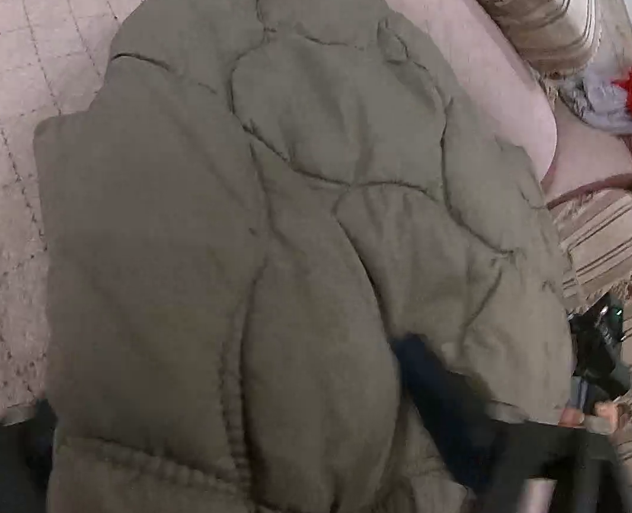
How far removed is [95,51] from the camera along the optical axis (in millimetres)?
165

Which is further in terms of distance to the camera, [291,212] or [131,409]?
[291,212]

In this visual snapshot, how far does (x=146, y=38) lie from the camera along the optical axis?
0.101 meters

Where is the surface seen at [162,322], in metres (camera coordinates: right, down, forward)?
(-0.030, 0.014, 0.068)

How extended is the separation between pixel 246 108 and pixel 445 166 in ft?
0.294

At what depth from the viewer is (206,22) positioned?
4.62 inches

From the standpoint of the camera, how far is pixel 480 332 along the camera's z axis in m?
0.131

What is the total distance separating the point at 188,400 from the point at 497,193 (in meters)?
0.165

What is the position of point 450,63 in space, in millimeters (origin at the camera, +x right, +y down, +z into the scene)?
(194, -257, 424)

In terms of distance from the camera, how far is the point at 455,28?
398 millimetres

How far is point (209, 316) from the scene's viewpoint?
7.4 cm

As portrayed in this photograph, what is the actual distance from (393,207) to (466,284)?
0.148 feet

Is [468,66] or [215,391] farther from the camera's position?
[468,66]

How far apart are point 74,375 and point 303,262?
62 millimetres

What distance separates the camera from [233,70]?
0.119 metres

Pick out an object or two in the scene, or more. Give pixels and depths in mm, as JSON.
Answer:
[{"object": "olive quilted puffer jacket", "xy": [293, 207], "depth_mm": 104}]

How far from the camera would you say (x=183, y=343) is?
68 millimetres

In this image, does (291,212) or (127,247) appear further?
(291,212)
